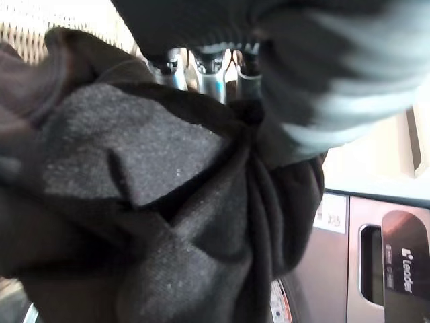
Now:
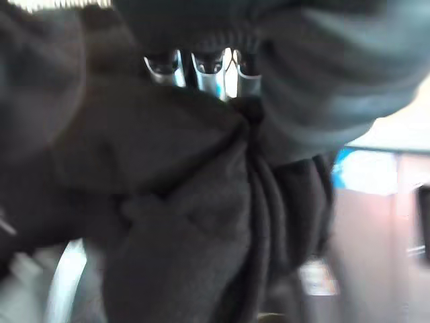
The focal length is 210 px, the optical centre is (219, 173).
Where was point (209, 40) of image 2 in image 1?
on the gripper
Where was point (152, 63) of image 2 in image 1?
on the gripper
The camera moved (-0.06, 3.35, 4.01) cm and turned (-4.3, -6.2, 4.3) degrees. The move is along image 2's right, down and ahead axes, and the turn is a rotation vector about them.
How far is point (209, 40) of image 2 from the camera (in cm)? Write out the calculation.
Match in image 1: it moves with the camera, so can't triangulate
Depth by eye ≈ 7.1 cm
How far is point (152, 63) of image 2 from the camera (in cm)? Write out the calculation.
Match in image 1: it moves with the camera, so can't triangulate
Depth by eye ≈ 9.6 cm
